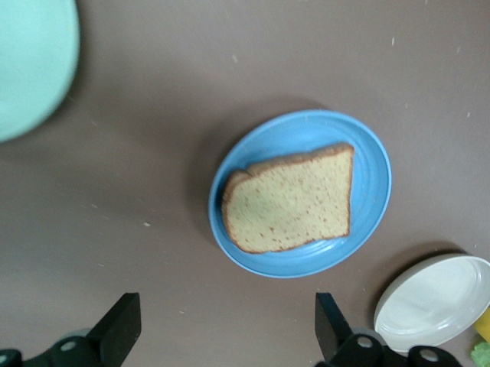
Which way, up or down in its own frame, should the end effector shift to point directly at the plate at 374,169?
up
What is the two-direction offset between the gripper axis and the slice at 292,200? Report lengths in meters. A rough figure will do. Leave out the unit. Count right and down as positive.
(0.06, -0.04)
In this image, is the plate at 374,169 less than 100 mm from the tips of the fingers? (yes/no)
no
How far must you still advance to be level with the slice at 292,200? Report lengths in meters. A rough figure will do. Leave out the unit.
0.15
